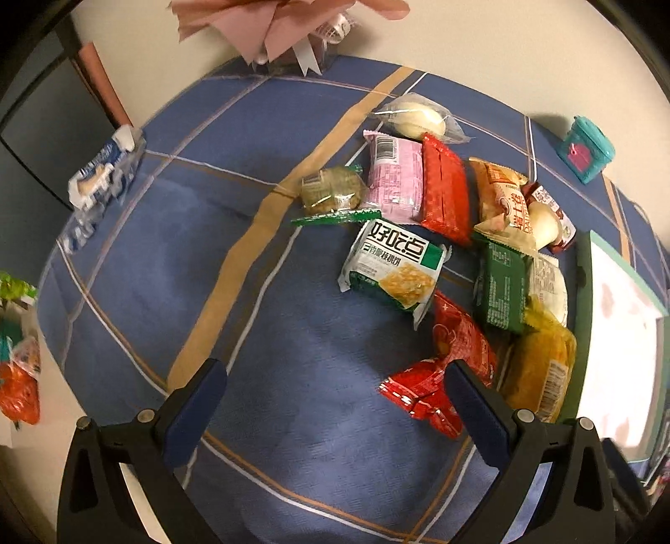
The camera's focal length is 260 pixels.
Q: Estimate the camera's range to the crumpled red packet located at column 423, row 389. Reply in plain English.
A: The depth of the crumpled red packet located at column 423, row 389 is 0.136 m.
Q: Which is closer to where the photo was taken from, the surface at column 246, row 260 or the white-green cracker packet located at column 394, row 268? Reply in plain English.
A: Looking at the surface at column 246, row 260 and the white-green cracker packet located at column 394, row 268, what sits nearer the lens is the white-green cracker packet located at column 394, row 268.
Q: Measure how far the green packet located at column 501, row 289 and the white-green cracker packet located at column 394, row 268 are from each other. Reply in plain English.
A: The green packet located at column 501, row 289 and the white-green cracker packet located at column 394, row 268 sit about 0.086 m from each other.
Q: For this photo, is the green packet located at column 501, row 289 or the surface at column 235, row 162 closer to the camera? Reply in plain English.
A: In the depth comparison of the green packet located at column 501, row 289 and the surface at column 235, row 162, the closer one is the green packet located at column 501, row 289.
